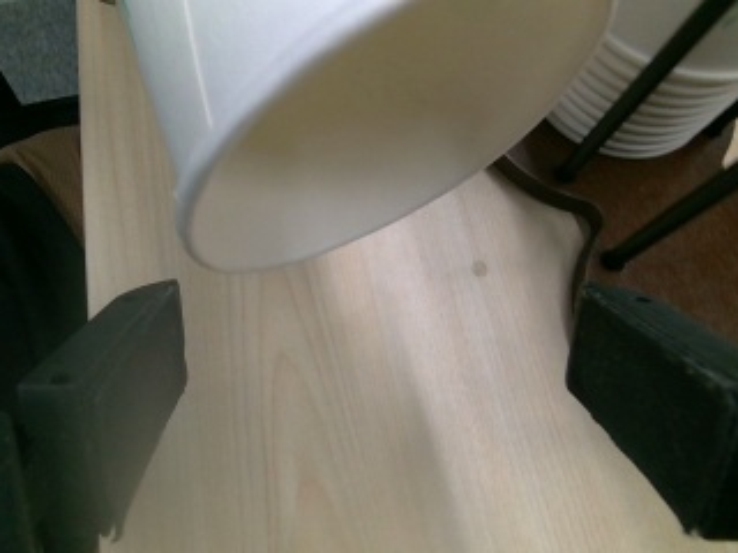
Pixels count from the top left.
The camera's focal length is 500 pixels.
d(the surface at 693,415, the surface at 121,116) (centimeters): 22.6
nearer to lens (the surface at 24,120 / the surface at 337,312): surface at 337,312
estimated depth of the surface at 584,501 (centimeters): 17.0
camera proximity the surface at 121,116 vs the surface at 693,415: surface at 693,415
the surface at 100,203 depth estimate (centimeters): 19.7
